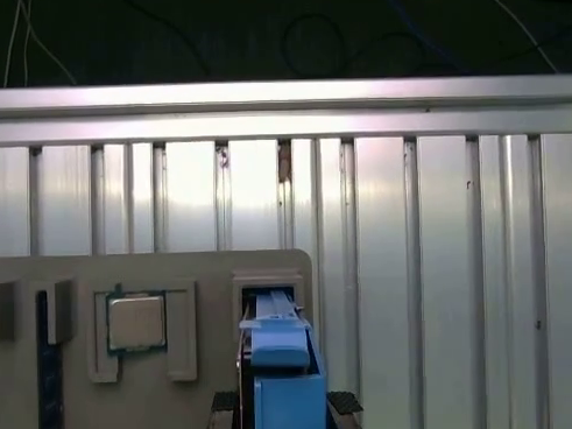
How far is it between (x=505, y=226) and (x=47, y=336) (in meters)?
0.289

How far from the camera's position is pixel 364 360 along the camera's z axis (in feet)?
0.961

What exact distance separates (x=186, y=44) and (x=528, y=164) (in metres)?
1.003

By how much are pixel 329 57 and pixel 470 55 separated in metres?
0.352

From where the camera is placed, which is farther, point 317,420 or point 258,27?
point 258,27

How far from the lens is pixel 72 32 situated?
1129 mm

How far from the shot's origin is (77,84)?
1.125 m

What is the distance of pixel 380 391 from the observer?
29.2cm

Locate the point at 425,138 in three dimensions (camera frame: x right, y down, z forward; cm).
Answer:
(8.9, -4.9, 30.4)

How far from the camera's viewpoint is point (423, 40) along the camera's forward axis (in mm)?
1184

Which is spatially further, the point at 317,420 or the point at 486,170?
the point at 486,170

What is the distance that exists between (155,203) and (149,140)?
41 millimetres

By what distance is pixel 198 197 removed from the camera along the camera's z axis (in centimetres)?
29.3

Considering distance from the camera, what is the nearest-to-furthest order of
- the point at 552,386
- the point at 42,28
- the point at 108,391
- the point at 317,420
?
the point at 317,420, the point at 108,391, the point at 552,386, the point at 42,28

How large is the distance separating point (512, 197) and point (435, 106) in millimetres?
76

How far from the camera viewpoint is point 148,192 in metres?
0.291

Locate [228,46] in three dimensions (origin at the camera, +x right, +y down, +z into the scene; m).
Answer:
(-0.142, -0.415, 1.149)

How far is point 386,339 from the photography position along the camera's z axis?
29.5cm

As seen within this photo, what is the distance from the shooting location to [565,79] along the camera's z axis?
30.8 cm

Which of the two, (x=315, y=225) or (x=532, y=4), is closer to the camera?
(x=315, y=225)

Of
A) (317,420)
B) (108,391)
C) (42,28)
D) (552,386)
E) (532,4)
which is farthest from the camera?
(532,4)

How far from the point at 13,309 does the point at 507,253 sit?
0.313 meters

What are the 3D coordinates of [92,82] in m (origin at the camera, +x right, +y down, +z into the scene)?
(-0.480, -0.329, 1.127)
